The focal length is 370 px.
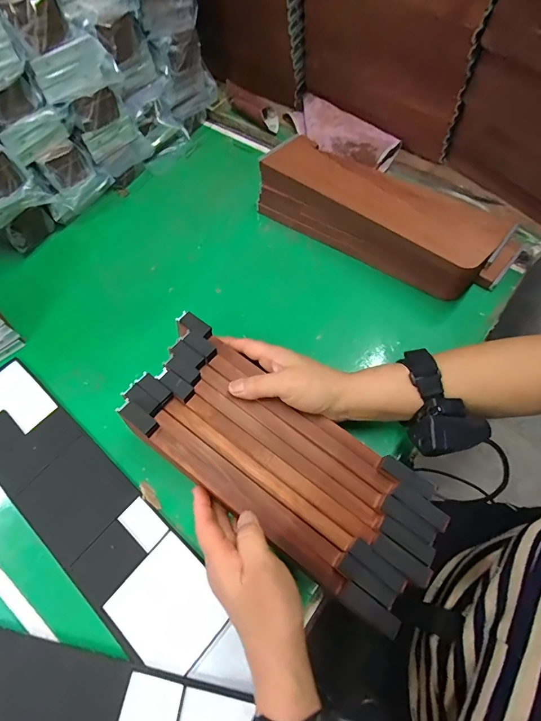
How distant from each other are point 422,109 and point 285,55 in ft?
0.74

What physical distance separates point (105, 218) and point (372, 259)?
16.09 inches

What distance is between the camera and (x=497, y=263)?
0.46 metres

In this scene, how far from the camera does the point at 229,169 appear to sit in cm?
59.0

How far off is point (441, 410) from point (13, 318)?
0.53 m

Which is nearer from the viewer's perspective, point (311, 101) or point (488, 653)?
point (488, 653)

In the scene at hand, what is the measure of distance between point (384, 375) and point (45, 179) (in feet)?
1.68

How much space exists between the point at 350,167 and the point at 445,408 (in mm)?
394

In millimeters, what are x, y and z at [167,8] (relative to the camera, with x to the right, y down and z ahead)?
(-138, -469, 492)

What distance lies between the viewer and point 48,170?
489 millimetres

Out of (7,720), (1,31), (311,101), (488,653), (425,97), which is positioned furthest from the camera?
(311,101)

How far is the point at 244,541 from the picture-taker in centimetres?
28.8

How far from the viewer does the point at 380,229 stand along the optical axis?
0.43m

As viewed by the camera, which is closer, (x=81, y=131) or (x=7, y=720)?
(x=7, y=720)

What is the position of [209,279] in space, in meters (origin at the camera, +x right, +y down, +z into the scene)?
(-0.084, -0.111, 0.507)

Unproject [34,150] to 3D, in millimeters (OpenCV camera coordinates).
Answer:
(-311, -278, 487)

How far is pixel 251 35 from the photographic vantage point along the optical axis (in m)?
0.56

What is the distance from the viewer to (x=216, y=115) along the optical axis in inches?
25.13

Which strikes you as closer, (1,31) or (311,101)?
(1,31)

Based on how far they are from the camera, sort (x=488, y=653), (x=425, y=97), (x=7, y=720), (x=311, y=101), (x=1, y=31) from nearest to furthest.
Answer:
1. (x=488, y=653)
2. (x=7, y=720)
3. (x=1, y=31)
4. (x=425, y=97)
5. (x=311, y=101)

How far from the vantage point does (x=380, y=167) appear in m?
0.55

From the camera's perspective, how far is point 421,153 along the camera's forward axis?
21.55 inches

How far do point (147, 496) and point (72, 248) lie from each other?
0.39 m
